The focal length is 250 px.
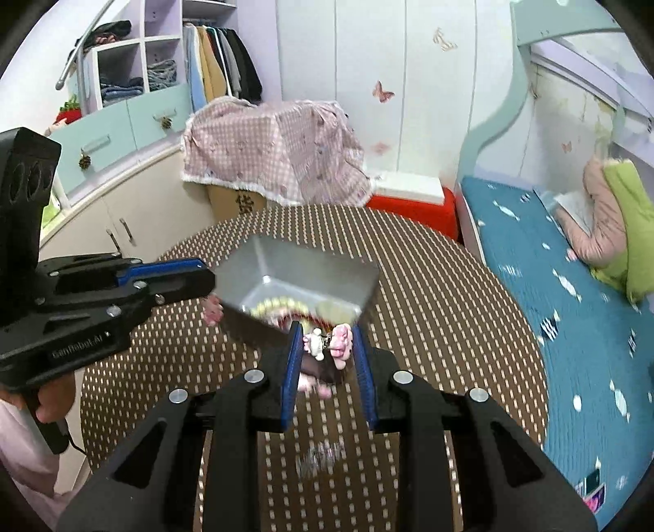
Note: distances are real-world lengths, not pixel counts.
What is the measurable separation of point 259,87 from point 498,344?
1567mm

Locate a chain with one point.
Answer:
[331, 341]

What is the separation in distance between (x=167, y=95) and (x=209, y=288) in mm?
1181

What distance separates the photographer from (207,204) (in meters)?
1.113

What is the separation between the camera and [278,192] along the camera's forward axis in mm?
873

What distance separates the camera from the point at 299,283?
0.284m

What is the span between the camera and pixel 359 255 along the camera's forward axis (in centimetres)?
33.8

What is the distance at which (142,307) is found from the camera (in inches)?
3.61

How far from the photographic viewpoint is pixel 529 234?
84.0 centimetres

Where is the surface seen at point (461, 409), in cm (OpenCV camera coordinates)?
(4.2, 4.5, 6.2)

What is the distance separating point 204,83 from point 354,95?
832 millimetres

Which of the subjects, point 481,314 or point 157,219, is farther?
point 157,219

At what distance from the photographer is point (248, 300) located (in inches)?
11.07

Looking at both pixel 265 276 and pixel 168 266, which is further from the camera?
pixel 265 276

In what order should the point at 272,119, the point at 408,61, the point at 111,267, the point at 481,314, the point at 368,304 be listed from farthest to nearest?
the point at 408,61 → the point at 272,119 → the point at 481,314 → the point at 368,304 → the point at 111,267

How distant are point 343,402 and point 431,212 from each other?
118.7 cm

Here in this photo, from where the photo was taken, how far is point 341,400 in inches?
7.58

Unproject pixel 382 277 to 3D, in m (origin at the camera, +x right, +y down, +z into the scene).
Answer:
(0.069, 0.013, 0.304)

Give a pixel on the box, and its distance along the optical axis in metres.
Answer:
(302, 269), 0.267 metres
